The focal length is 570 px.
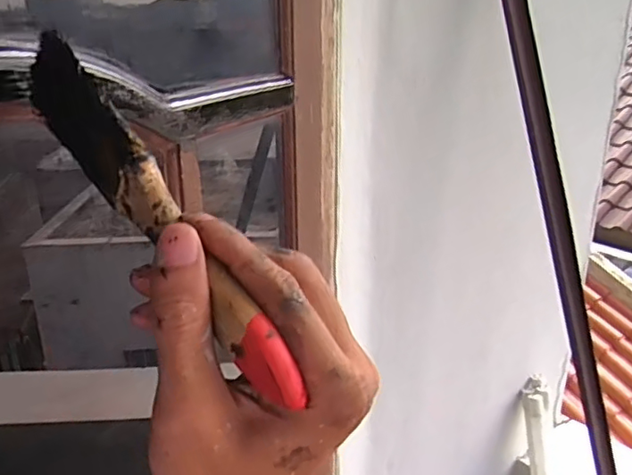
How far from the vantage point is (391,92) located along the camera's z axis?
0.708 meters

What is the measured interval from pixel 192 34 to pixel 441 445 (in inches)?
41.32

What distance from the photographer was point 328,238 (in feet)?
2.080

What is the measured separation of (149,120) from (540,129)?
0.625m

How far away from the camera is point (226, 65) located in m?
0.402

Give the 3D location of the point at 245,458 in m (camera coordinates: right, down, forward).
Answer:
(-0.023, 0.072, 0.185)

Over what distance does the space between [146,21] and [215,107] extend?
0.248 ft

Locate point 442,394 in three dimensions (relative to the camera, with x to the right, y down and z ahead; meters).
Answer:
(0.254, 0.315, 1.148)

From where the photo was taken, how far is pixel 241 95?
41.3 centimetres

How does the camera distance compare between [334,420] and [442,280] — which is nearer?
[334,420]

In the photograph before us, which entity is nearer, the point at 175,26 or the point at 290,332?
the point at 290,332

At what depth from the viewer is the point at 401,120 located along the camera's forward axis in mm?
751

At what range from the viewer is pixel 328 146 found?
1.940 feet

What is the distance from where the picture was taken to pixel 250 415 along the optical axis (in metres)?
0.192

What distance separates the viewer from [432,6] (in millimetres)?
687

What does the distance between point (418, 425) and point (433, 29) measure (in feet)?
2.411

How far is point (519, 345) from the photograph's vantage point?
111.8 centimetres

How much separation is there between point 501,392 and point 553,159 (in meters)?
0.598

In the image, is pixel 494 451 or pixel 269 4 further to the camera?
pixel 494 451

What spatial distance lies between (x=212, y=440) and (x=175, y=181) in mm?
210

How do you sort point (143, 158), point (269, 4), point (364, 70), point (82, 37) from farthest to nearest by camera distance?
1. point (364, 70)
2. point (269, 4)
3. point (82, 37)
4. point (143, 158)

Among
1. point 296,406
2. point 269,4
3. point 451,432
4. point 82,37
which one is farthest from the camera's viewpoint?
point 451,432

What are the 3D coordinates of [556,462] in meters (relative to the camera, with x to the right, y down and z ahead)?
(0.497, 0.466, 1.180)
